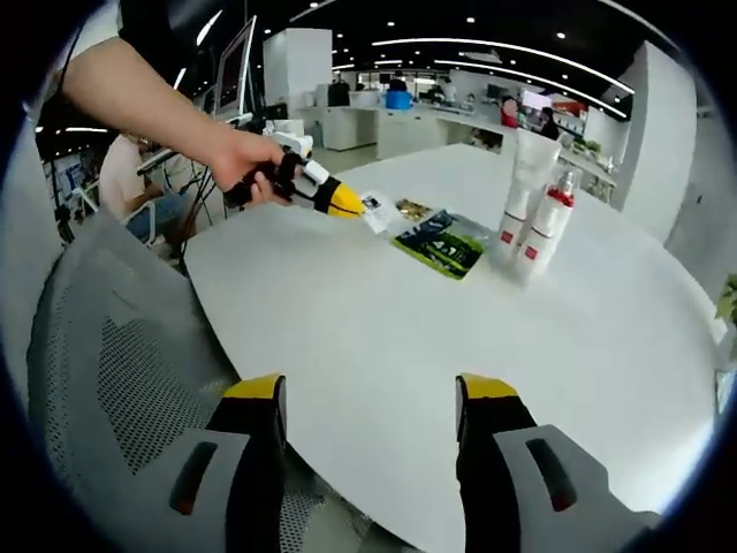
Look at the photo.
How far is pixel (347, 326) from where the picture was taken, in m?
0.243
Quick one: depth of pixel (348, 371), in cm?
20.6
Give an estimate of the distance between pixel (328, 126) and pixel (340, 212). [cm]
382.6
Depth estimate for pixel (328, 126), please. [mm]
3352
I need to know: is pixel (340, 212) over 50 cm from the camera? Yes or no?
No.
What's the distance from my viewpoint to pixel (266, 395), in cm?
8.3
